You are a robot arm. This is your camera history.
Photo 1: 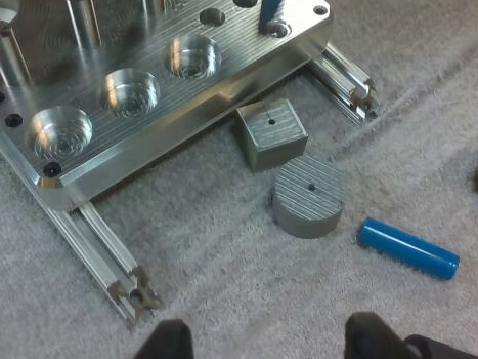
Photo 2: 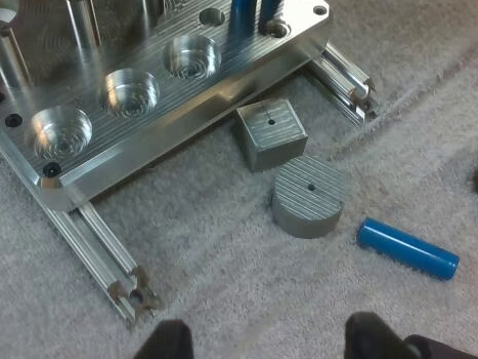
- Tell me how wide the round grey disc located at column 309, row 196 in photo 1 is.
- 1.8in
